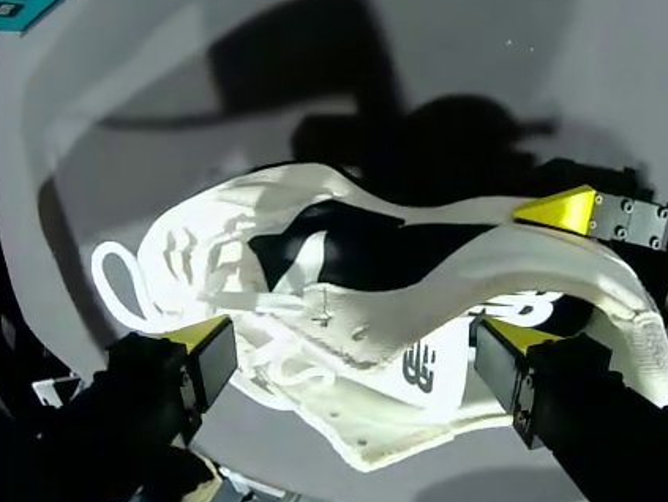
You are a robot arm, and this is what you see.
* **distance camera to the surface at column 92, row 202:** 28.0 centimeters.
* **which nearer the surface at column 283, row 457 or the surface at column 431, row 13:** The surface at column 431, row 13.
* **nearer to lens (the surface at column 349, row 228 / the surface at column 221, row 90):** The surface at column 349, row 228.
